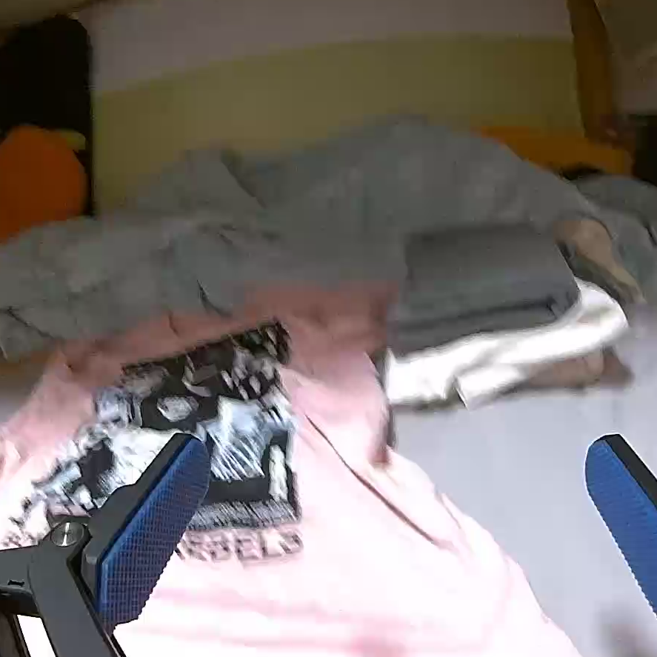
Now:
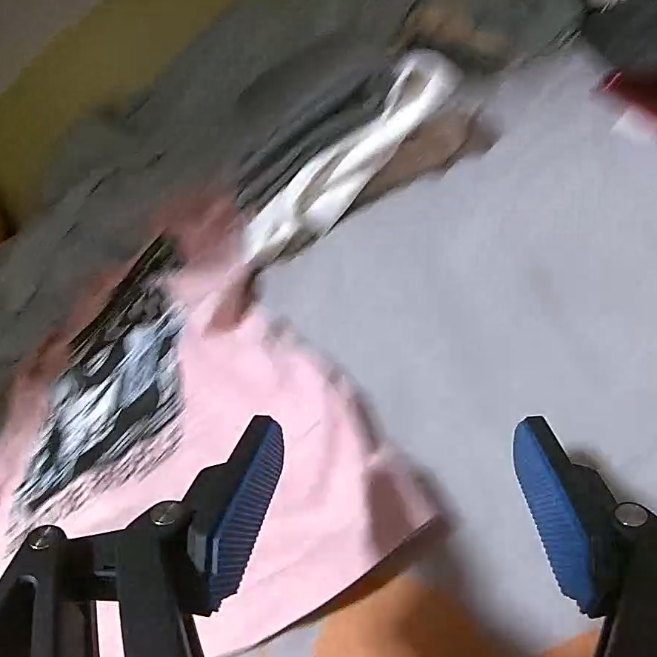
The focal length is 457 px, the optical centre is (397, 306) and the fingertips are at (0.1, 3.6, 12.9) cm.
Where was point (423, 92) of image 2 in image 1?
[601, 324]
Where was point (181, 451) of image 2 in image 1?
[301, 562]
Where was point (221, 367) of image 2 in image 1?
[364, 499]
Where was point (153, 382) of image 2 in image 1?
[262, 474]
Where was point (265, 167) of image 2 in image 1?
[435, 324]
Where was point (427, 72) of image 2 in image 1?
[612, 310]
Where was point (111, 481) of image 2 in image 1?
[199, 551]
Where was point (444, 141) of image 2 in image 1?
[587, 366]
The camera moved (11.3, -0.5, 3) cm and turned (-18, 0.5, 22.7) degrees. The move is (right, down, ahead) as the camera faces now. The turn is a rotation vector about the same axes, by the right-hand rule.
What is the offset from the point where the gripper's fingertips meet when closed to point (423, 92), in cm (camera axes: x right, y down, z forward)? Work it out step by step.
Match in image 1: (601, 324)
Lens distortion: too large to triangulate
Depth ≈ 28.4 cm
Right of the camera ≈ 1.8 cm
Down from the camera ≈ -14.5 cm
From the fingertips = (right, down, depth) - fingertips = (1.8, -14.5, 28.4) - (0.1, 3.6, 12.9) = (1.7, -18.1, 15.5) cm
Between the fingers? no
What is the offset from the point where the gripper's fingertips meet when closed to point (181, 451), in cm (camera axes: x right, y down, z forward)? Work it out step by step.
Match in image 1: (301, 562)
Lens distortion: too large to triangulate
Depth ≈ 22.8 cm
Right of the camera ≈ -12.2 cm
Down from the camera ≈ 8.2 cm
From the fingertips = (right, down, depth) - fingertips = (-12.2, 8.2, 22.8) - (0.1, 3.6, 12.9) = (-12.3, 4.6, 9.9) cm
Between the fingers? no
